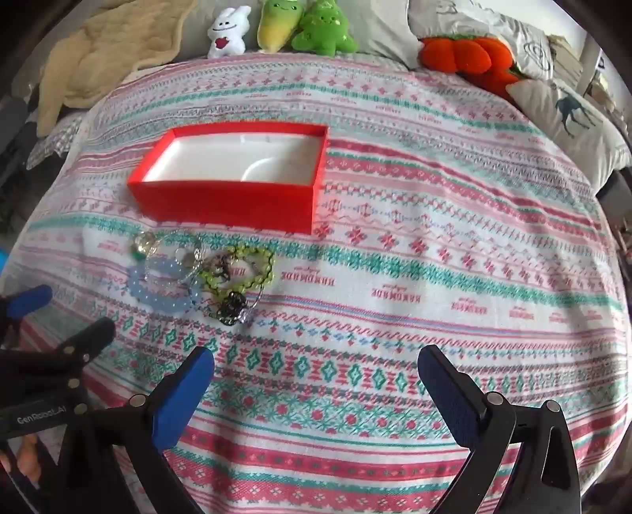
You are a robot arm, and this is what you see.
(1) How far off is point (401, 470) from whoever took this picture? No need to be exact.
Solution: 12cm
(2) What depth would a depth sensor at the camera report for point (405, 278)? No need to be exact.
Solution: 19cm
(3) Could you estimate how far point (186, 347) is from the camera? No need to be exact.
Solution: 16cm
